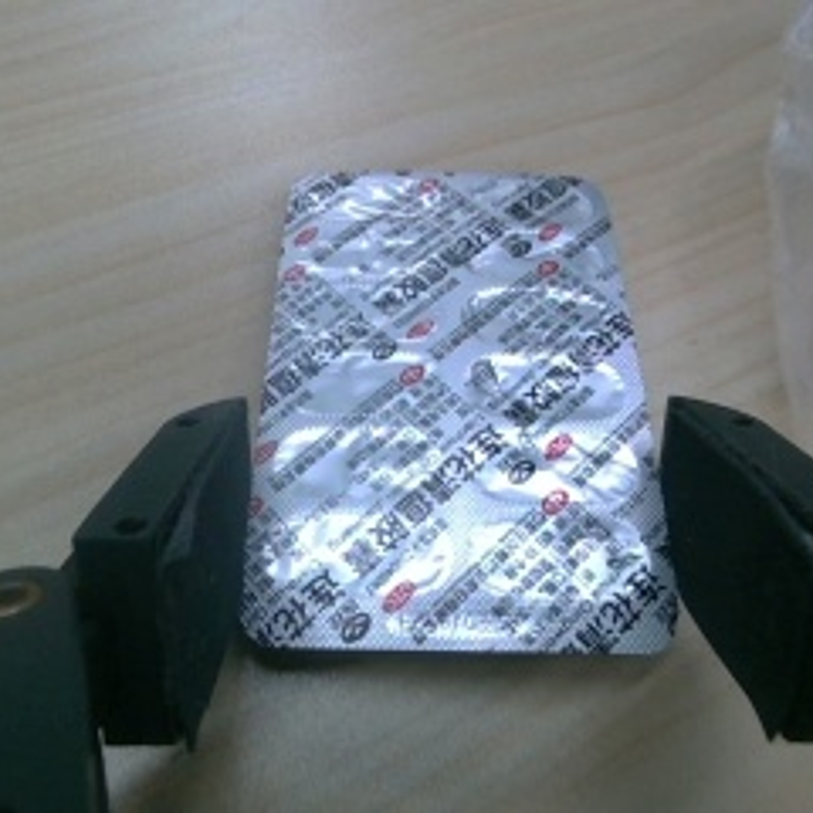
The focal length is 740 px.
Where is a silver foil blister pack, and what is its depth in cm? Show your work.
Position in the image: (459, 513)
Edge pixels: (261, 409), (644, 415)
Apparent span = √((644 − 261)² + (415 − 409)²) = 383 px
True span ≈ 5.1 cm
Depth = focal length × true span / apparent span = 740 × 5.1 / 383 = 9.9 cm
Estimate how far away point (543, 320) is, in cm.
10.7
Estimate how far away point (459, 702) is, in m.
0.100
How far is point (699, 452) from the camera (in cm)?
8.6
